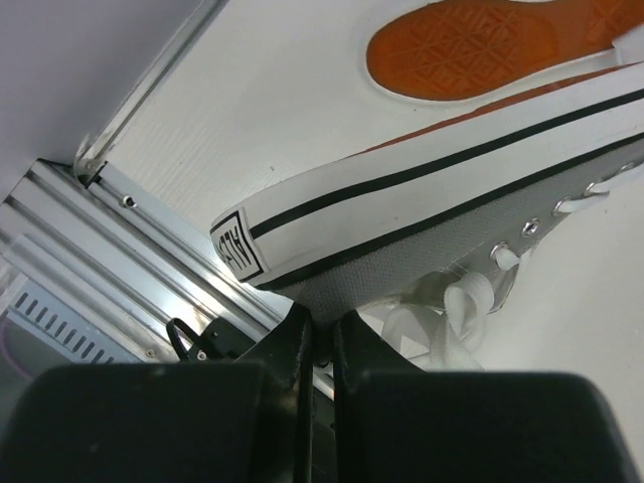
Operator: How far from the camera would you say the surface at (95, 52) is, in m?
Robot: 0.323 m
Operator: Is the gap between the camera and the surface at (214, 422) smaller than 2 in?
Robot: Yes
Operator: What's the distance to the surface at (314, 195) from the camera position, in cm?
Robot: 9.9 cm
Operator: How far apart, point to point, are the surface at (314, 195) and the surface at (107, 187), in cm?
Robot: 34.4 cm
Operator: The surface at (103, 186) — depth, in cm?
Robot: 37.2 cm
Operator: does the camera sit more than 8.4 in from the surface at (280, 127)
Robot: Yes
